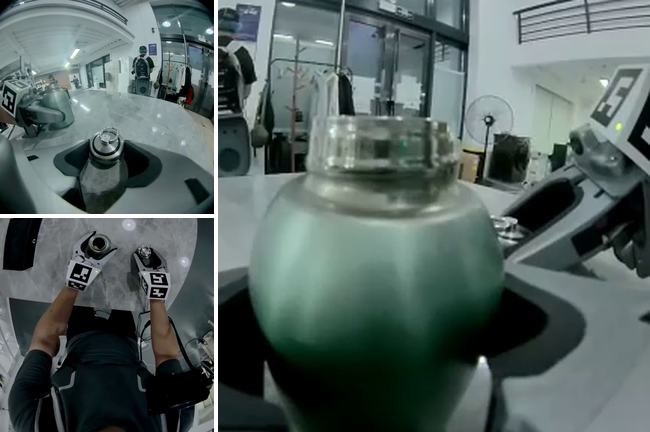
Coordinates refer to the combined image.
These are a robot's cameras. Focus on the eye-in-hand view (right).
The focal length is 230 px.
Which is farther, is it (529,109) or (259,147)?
(529,109)

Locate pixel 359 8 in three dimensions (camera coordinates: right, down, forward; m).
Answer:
(-0.891, -2.857, 2.197)

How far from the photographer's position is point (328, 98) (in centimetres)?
207.6

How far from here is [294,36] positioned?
1868 mm

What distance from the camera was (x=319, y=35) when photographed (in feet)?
6.793

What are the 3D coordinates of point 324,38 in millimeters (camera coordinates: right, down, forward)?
(-1336, -2291, 2124)

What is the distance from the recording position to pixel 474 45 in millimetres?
3671

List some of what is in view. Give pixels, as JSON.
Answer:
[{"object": "cup", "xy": [376, 273]}]

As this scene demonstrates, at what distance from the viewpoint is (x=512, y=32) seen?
411.6 cm

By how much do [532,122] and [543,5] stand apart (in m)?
2.795

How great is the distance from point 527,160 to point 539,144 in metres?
2.187

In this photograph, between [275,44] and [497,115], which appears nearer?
[275,44]

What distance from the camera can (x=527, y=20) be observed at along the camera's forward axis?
3.935m

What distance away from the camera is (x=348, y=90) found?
2227mm

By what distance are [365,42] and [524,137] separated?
3.339m

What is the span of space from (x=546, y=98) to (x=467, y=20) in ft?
11.277

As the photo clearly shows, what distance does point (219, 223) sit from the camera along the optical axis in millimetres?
177

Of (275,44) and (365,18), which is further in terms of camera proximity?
(365,18)
